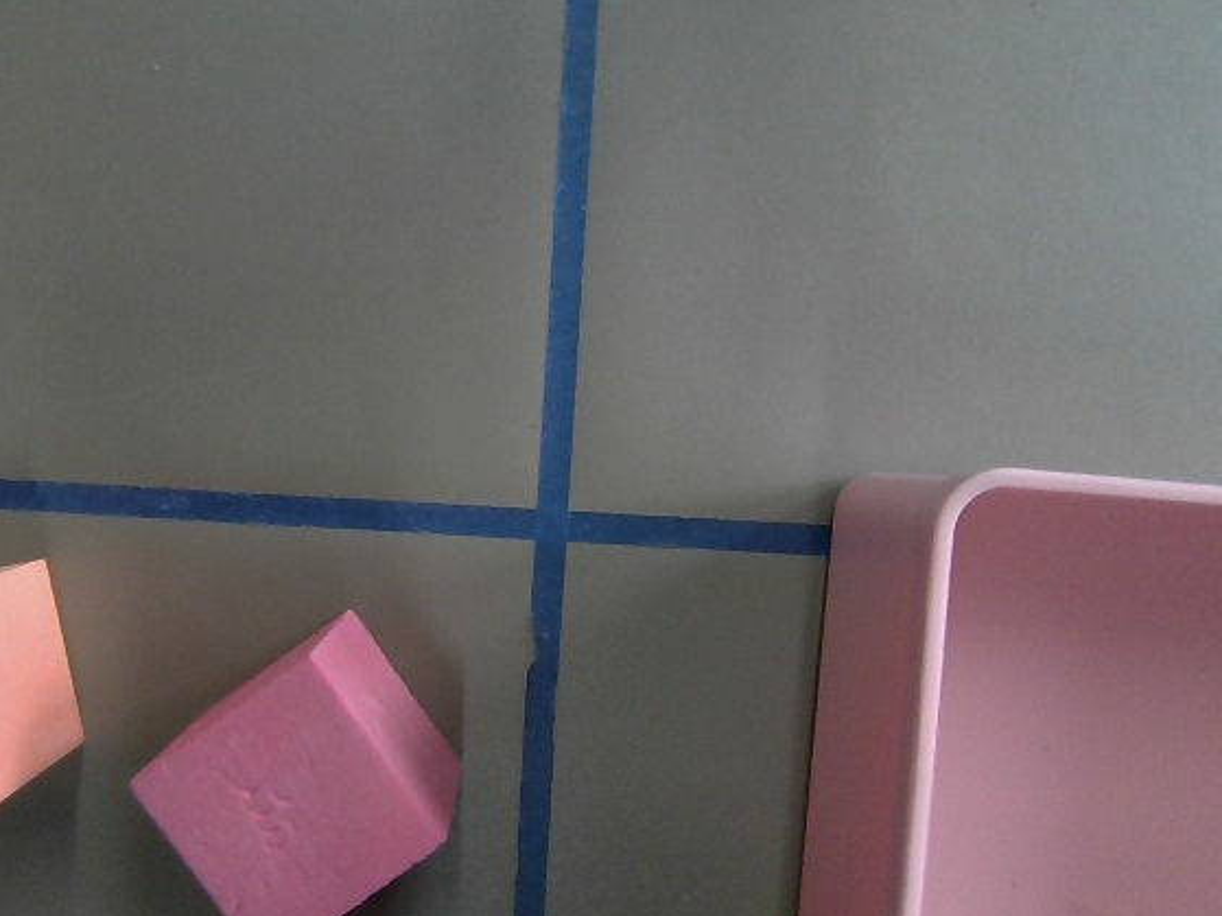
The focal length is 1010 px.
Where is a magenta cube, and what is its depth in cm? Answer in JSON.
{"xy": [307, 792], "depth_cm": 26.0}
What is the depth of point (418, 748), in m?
0.286
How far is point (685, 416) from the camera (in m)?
0.308
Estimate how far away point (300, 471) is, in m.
0.315
